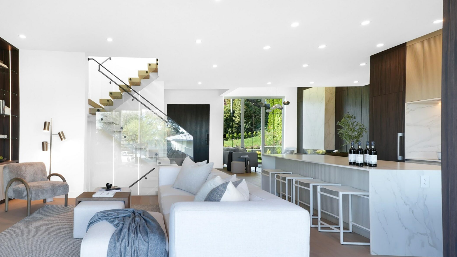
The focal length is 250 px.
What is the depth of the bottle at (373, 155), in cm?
296.3
